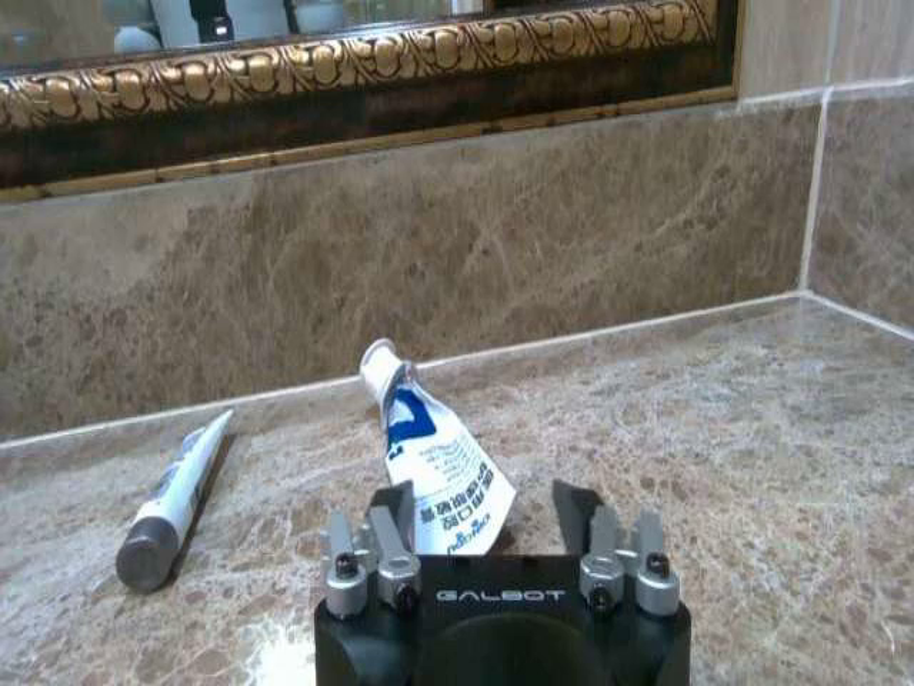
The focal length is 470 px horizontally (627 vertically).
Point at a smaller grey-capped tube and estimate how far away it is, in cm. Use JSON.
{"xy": [172, 500], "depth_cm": 22.4}
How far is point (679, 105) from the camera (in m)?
0.351
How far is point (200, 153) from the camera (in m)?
0.308
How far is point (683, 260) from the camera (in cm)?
37.9
